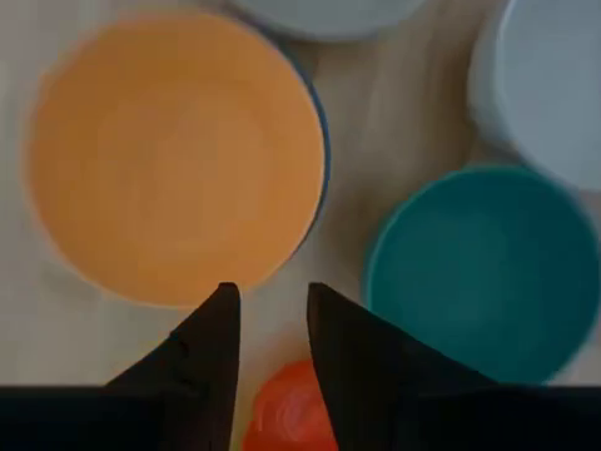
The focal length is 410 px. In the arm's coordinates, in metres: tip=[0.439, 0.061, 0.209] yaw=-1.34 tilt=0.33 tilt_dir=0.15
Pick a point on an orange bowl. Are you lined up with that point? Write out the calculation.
Orange bowl: at (170, 149)
Where the gripper would land: (250, 252)
Gap right in the picture: about -0.056 m
Gap up in the picture: about 0.072 m
Picture right, in the arm's axes = (cos(yaw), sin(yaw)) = (cos(-1.34), sin(-1.34)) = (0.229, -0.973)
Picture up, in the arm's axes = (-sin(yaw), cos(yaw)) = (0.973, 0.229)
Move = gap right * picture right + gap up * picture up = -0.056 * (0.229, -0.973) + 0.072 * (0.973, 0.229) = (0.057, 0.071) m
Goal = tip + move = (0.439, 0.061) + (0.057, 0.071) = (0.496, 0.132) m
Length of the move = sqrt(0.057^2 + 0.071^2) = 0.091 m
Lined up (within 0.02 m)? 0.091 >= 0.02, so no
